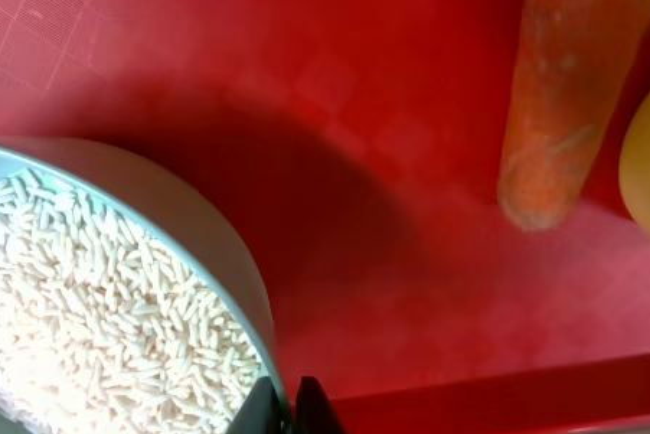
What is the current distance between the fingertips and the carrot at (587,15)?

96 mm

Side offset from my fingertips to the red tray at (309,88)?

5 mm to the right

Forward distance along the gripper's pointing direction, fingertips to the red tray at (309,88)?

50 mm

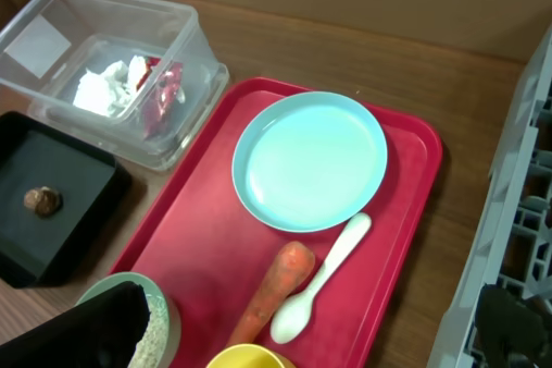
What is the current distance between the fingertips and the red tray at (202,247)?

344 mm

Side offset from my fingertips to the carrot at (292,266)?

17 mm to the left

Forward distance along the gripper's pointing direction, fingertips to the plate at (311,148)?

335 mm

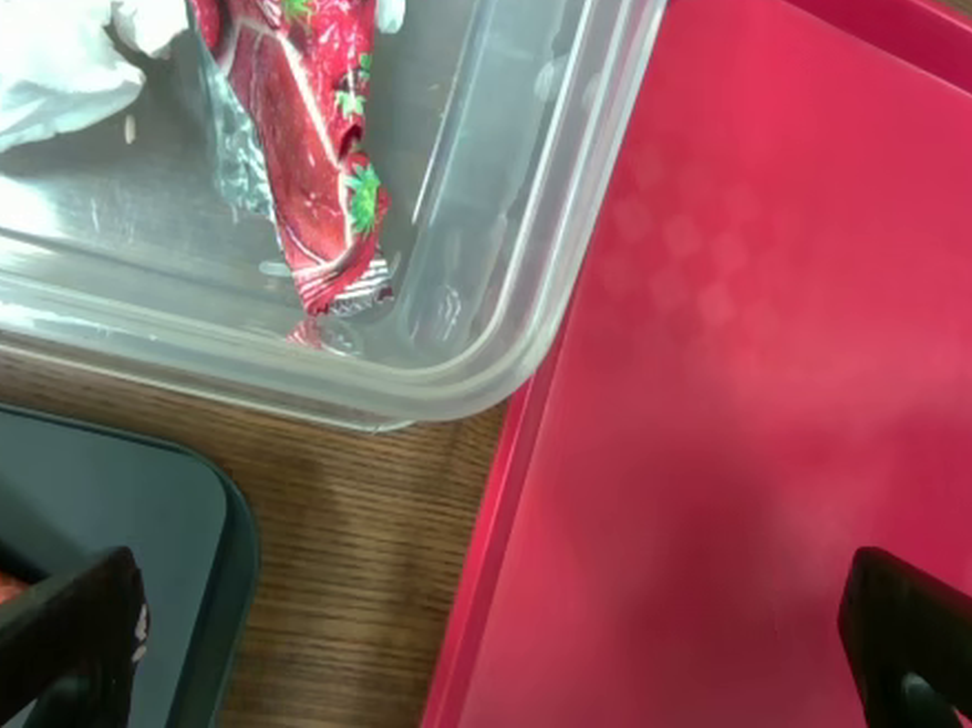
What is the current distance between the fingertips and the red tray at (888,317)?

208 mm

